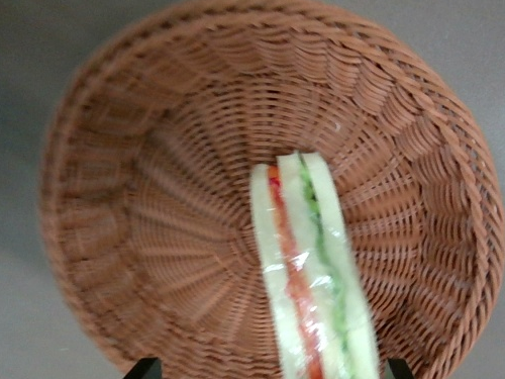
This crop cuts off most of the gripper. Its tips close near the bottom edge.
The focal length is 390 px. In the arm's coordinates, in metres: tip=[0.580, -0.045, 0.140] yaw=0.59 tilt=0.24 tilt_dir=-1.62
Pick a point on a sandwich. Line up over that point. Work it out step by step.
Sandwich: at (312, 305)
Going straight down, the gripper lands at: (291, 318)
Gap right in the picture ≈ 0.010 m
Gap up in the picture ≈ 0.006 m
Picture right, in the arm's axes = (cos(yaw), sin(yaw)) = (cos(0.59), sin(0.59)) = (0.831, 0.556)
Picture up, in the arm's axes = (-sin(yaw), cos(yaw)) = (-0.556, 0.831)
Move = gap right × picture right + gap up × picture up = 0.010 × (0.831, 0.556) + 0.006 × (-0.556, 0.831) = (0.005, 0.011) m
New position = tip + move = (0.580, -0.045) + (0.005, 0.011) = (0.585, -0.034) m
Distance to move = √(0.005² + 0.011²) = 0.012 m
Lined up to begin with (within 0.02 m)? 0.012 < 0.02, so yes
